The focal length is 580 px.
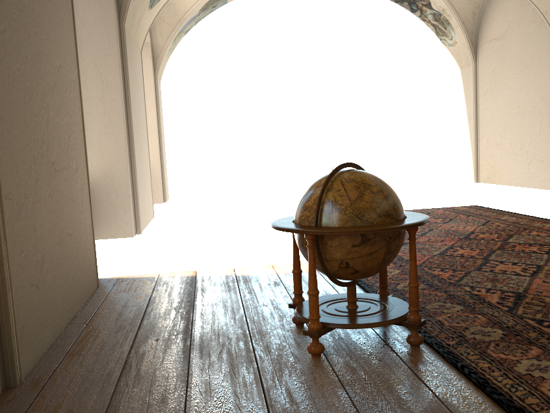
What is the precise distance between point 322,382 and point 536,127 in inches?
609

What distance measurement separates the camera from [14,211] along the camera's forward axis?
4.30 metres

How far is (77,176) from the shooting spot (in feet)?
21.2

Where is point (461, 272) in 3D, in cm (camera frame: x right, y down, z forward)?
(220, 78, 681)

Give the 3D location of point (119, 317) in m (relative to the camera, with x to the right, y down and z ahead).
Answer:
(-1.56, 1.11, 5.74)

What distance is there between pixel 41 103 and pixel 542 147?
15.2 metres

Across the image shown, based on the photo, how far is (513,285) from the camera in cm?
604

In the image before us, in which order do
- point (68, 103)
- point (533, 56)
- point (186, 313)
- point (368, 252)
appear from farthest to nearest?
point (533, 56), point (68, 103), point (186, 313), point (368, 252)

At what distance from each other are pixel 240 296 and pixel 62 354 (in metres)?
2.17

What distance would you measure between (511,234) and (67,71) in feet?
23.0

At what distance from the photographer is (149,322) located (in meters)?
5.48

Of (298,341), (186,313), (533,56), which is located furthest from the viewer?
(533,56)

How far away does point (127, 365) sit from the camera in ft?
14.4

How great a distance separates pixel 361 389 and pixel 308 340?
1055mm

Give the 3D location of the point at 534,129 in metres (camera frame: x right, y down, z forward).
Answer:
(7.67, -2.28, 17.15)

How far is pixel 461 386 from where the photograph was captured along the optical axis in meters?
3.69

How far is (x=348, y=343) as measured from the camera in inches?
182

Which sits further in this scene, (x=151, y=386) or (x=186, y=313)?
(x=186, y=313)

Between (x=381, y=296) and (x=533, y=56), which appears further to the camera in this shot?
(x=533, y=56)

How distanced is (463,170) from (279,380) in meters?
19.4

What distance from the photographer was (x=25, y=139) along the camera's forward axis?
4.68 m

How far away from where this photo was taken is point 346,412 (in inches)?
135

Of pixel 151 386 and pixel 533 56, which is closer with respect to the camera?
pixel 151 386
